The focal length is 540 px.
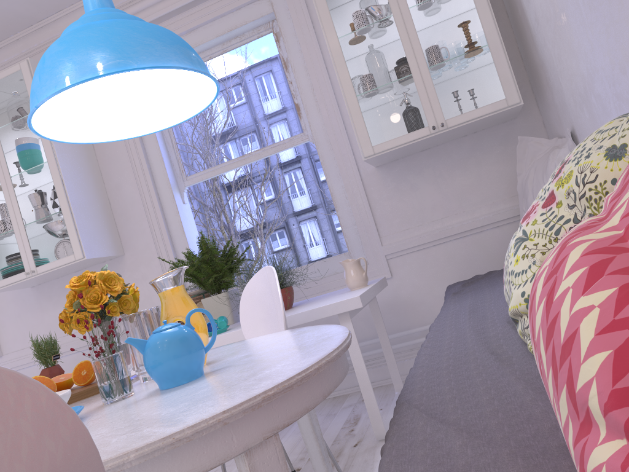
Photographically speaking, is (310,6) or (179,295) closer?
(179,295)

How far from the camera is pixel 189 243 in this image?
3.62m

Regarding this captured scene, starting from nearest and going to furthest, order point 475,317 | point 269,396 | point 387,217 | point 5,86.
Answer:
point 269,396, point 475,317, point 387,217, point 5,86

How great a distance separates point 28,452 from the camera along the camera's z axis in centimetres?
45

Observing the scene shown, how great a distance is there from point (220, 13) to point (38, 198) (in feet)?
5.32

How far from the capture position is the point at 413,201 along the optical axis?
10.4 ft

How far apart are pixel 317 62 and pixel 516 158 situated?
1287mm

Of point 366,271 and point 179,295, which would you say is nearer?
point 179,295

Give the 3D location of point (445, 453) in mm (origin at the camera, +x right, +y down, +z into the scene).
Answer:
(191, 317, 792)

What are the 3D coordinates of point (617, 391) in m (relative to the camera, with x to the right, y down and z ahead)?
(0.26, 0.13, 0.46)

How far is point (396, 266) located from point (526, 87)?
122 cm

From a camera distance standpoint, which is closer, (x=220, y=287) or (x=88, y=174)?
(x=220, y=287)

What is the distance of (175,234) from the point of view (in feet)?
11.9

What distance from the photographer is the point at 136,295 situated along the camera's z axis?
62.3 inches

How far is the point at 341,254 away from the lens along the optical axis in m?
3.33

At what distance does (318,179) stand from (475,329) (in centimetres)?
533

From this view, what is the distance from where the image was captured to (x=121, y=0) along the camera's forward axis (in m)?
3.62

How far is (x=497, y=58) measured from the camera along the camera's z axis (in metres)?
2.64

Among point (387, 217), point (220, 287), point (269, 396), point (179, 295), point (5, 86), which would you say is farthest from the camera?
point (5, 86)

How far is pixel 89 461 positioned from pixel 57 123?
1487 millimetres

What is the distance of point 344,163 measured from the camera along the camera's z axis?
10.7 feet

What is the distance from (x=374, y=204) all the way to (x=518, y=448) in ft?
8.34

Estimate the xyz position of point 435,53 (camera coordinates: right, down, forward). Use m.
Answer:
(0.61, -0.91, 2.72)
